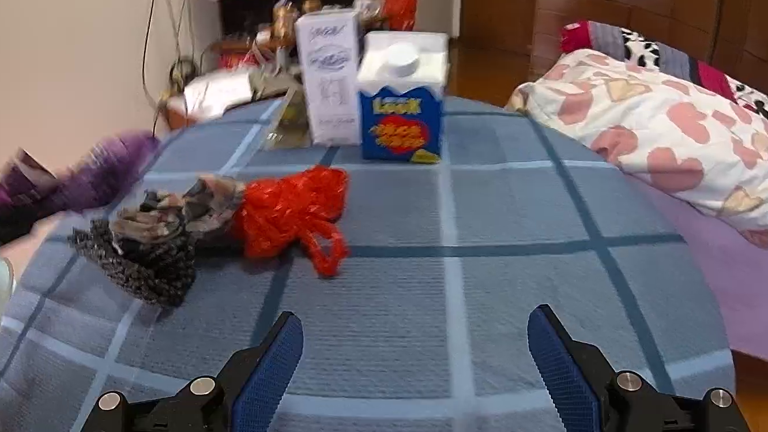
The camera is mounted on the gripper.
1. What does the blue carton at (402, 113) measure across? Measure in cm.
7.0 cm.
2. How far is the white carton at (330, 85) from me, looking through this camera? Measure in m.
0.310 m.
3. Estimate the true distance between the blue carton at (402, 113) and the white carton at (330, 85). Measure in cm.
7.7 cm.
